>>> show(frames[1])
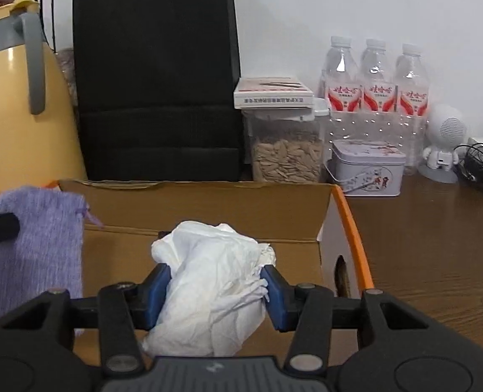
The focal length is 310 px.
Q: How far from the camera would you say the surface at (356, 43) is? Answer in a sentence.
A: The surface at (356, 43) has a depth from the camera of 18.0 inches.
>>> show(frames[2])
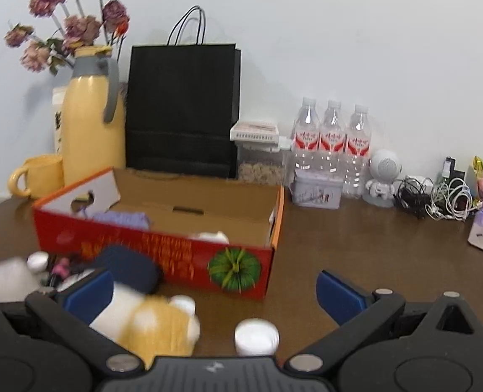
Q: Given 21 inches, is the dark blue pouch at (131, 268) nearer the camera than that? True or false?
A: True.
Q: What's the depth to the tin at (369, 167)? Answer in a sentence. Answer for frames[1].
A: The tin at (369, 167) lies at roughly 16.3 inches from the camera.
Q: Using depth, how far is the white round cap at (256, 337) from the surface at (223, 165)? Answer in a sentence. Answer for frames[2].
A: Taking depth into account, the white round cap at (256, 337) and the surface at (223, 165) are 18.0 inches apart.
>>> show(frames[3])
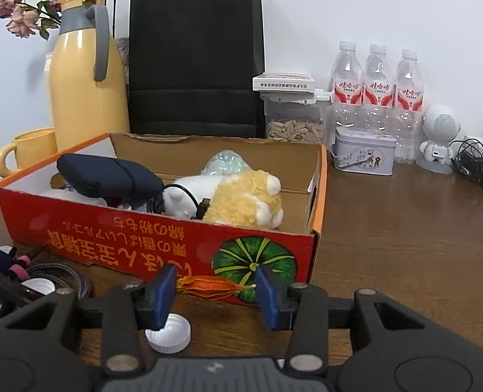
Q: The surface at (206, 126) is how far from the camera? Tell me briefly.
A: The surface at (206, 126) is at a depth of 22.1 inches.
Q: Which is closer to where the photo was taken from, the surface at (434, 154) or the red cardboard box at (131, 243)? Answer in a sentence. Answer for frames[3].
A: Comparing the surface at (434, 154) and the red cardboard box at (131, 243), the smaller distance from the camera belongs to the red cardboard box at (131, 243).
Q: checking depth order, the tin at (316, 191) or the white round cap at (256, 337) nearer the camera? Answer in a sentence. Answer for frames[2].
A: The nearer to the camera, of the tin at (316, 191) and the white round cap at (256, 337), is the white round cap.
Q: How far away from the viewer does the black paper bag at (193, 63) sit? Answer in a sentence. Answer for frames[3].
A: From where the picture was taken, the black paper bag at (193, 63) is about 20.6 inches away.
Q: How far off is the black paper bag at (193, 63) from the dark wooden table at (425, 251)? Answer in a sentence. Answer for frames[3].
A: A straight line from the dark wooden table at (425, 251) to the black paper bag at (193, 63) would be 18.6 inches long.
